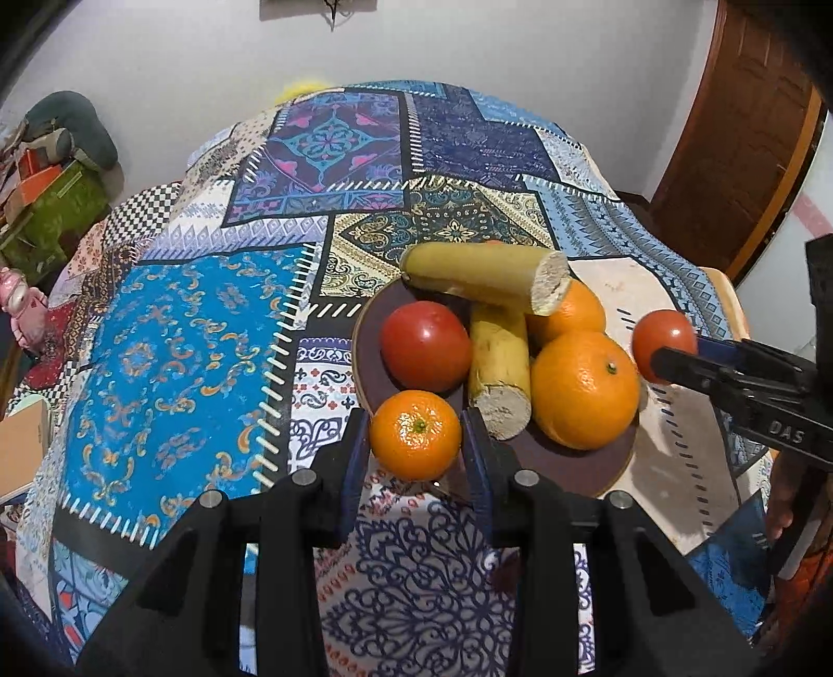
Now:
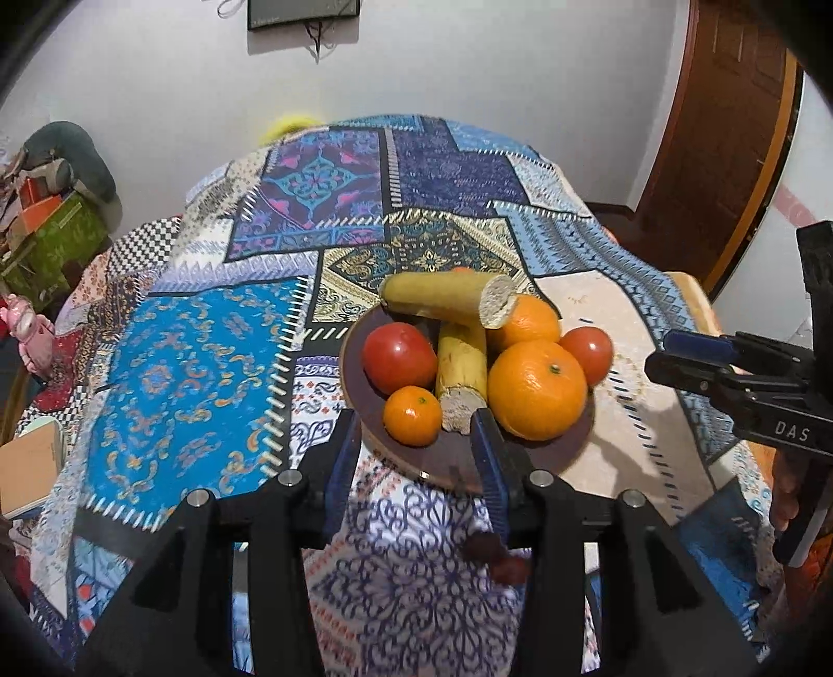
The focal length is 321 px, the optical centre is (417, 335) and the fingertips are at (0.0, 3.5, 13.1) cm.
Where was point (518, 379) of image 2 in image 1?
[571, 378]
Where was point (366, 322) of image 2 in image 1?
[383, 299]
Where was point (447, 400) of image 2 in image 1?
[485, 400]
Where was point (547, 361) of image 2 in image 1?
[603, 358]
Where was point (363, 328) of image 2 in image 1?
[380, 306]
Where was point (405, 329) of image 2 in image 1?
[437, 310]
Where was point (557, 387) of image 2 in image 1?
[613, 388]
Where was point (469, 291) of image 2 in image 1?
[511, 268]
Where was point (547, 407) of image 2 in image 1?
[601, 411]
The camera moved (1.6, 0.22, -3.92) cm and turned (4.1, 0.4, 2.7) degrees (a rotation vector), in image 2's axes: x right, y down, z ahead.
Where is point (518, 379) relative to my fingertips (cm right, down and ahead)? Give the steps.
Match in image 1: (571, 378)
Lens distortion: too large to triangulate
Estimated depth ≈ 18.0 cm
Right of the camera ≈ 5.9 cm
Down from the camera ≈ 2.6 cm
From the fingertips = (right, down, depth) − fingertips = (5.9, 2.6, 18.0) − (0.0, 3.5, 13.1) = (5.9, -0.9, 4.9) cm
Would closing now pinch that exact spot? no
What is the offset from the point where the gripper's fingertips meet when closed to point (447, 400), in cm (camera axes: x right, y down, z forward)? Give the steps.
Match in image 1: (485, 400)
Lens distortion: small
With the camera's turn undone = (485, 400) rotated by (-4.1, -0.4, -2.7) degrees = (487, 421)
Disparity in x = 487 − 447 = 40 px
Pixels from centre = 487 − 417 = 70 px
Depth = (focal length × move right − pixels from centre × move ahead) ÷ disparity = (321 × 1.6 − 70 × (-3.92)) ÷ 40 = (513.6 − (-274.4)) ÷ 40 = 788 ÷ 40 = 19.7 cm
Right of the camera = (x − centre x) × depth ÷ focal length = (447 − 417) × 19.7 ÷ 321 = 1.8 cm
Down from the camera = (y − centre y) × depth ÷ focal length = (400 − 335) × 19.7 ÷ 321 = 4.0 cm
From the fingertips = (right, down, depth) − fingertips = (1.8, 4.0, 19.7) − (0.0, 3.5, 13.1) = (1.8, 0.5, 6.6) cm
Would closing now pinch that exact spot? no
